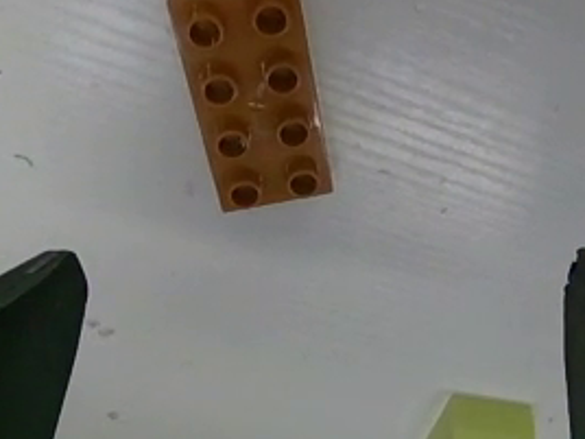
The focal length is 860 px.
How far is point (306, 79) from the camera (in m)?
0.22
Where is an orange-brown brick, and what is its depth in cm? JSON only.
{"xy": [241, 25], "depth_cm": 20.6}
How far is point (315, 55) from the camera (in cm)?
22.3
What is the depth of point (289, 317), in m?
0.27
